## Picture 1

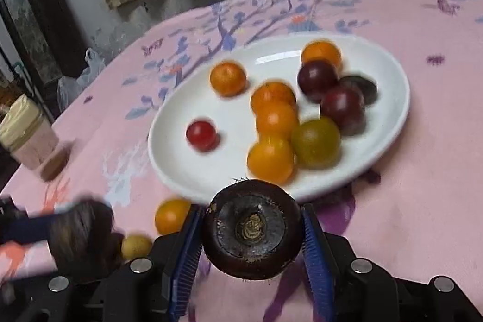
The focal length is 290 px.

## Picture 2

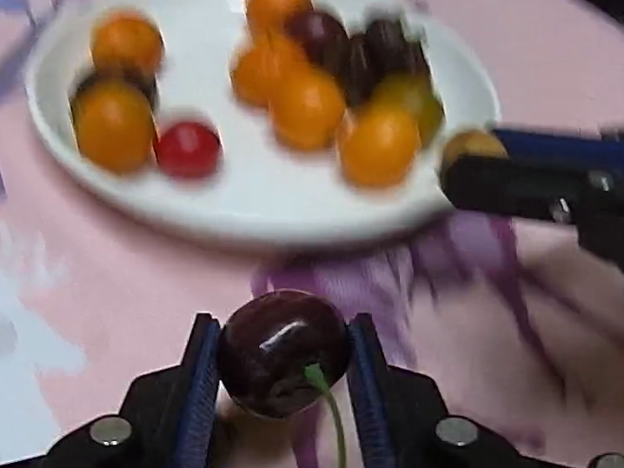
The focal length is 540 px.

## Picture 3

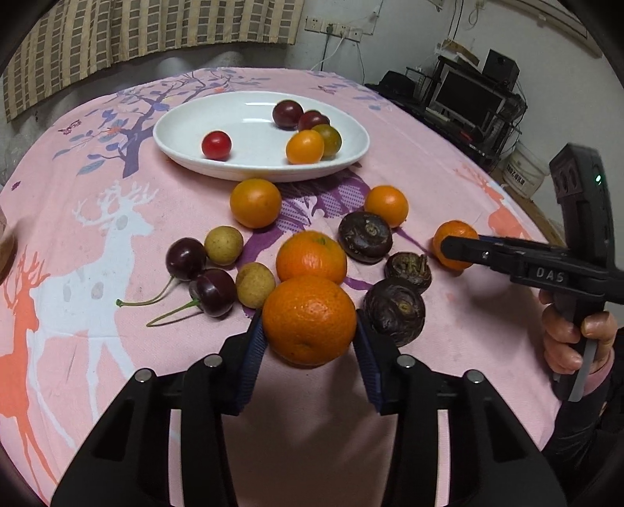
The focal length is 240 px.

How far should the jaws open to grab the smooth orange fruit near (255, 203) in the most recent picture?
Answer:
37 mm
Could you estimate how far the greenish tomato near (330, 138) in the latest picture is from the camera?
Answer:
228 mm
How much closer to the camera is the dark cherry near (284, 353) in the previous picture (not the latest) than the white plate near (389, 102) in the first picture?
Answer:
125 mm
